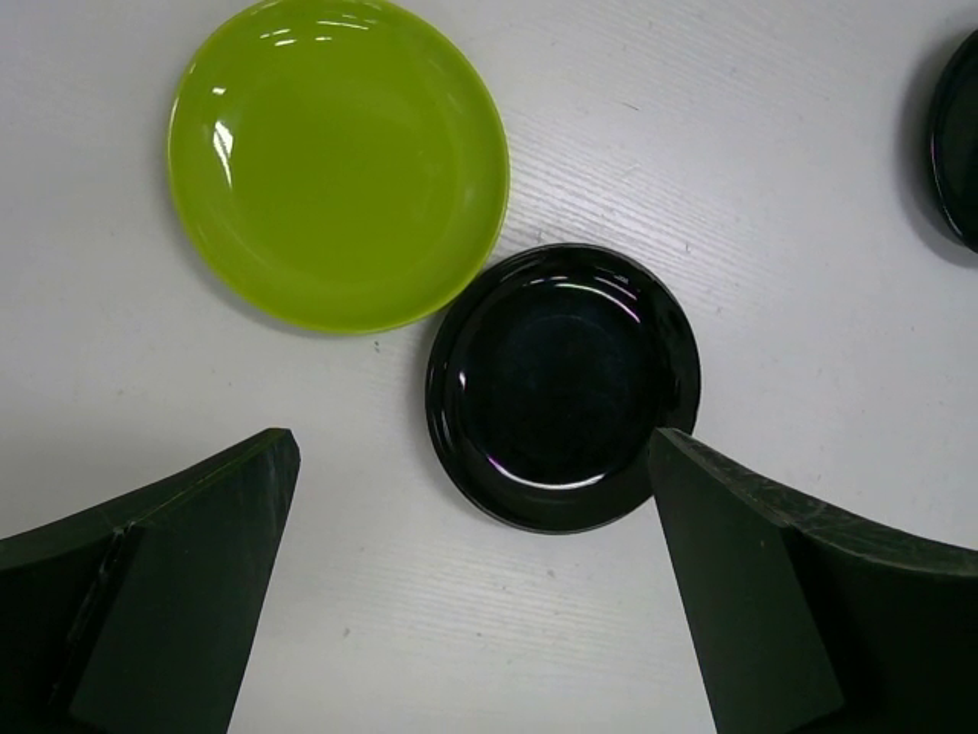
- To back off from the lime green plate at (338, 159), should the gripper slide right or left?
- Right
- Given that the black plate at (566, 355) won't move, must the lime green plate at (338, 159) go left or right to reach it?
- Right
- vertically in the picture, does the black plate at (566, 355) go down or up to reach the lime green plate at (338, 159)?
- Up
